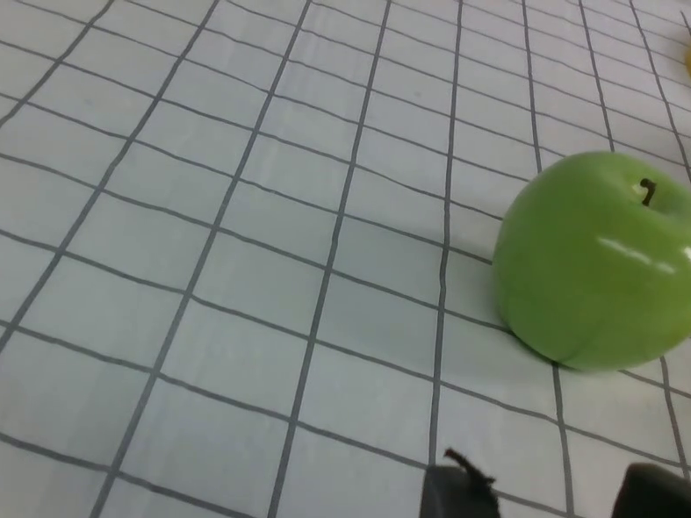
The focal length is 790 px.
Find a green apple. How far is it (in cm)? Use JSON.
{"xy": [611, 242], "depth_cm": 27.3}
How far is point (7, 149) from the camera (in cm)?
31.6
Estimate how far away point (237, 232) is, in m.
0.319
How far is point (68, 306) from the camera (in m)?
0.270
